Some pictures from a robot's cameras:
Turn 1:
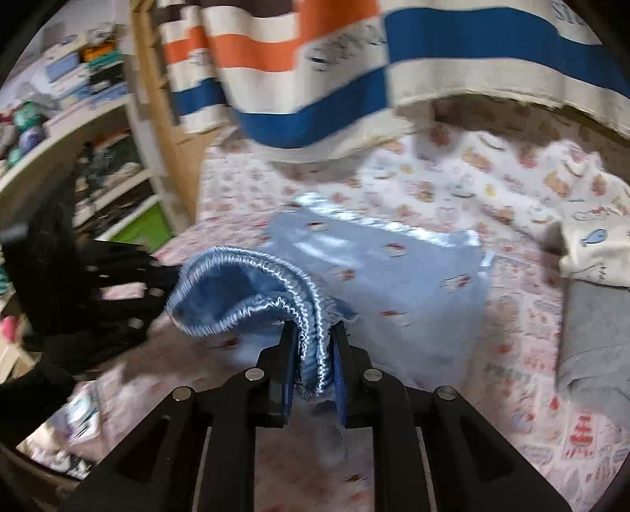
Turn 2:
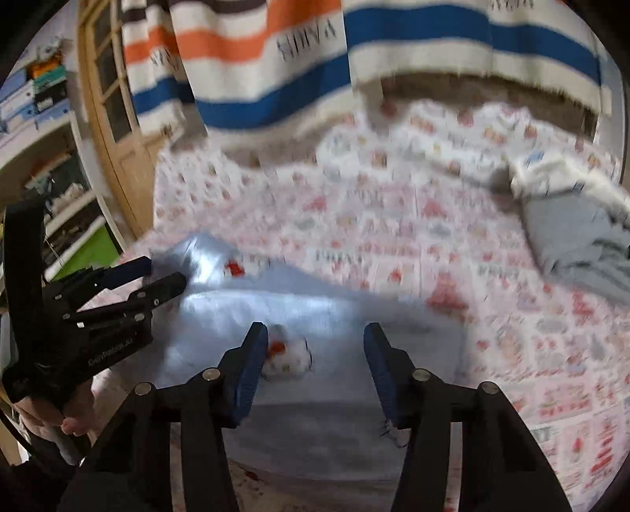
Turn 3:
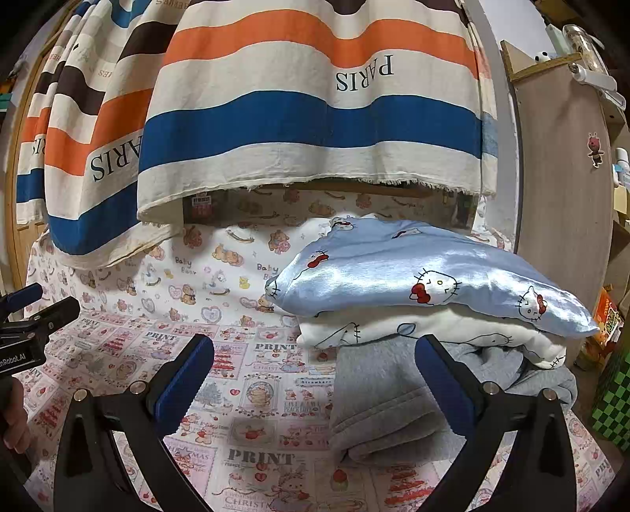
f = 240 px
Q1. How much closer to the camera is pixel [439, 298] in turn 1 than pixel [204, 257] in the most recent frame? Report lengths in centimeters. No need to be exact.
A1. 12 cm

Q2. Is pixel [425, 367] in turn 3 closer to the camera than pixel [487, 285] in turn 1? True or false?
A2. true

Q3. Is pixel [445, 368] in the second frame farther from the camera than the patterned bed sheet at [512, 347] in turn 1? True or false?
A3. false

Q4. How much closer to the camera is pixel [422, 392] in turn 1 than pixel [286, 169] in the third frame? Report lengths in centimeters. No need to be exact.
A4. 18 cm

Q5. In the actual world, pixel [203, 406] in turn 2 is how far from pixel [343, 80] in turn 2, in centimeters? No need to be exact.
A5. 43 cm

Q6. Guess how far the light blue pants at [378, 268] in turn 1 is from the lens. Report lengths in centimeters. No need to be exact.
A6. 25 cm

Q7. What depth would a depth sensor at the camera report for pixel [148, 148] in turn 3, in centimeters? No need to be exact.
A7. 19 cm

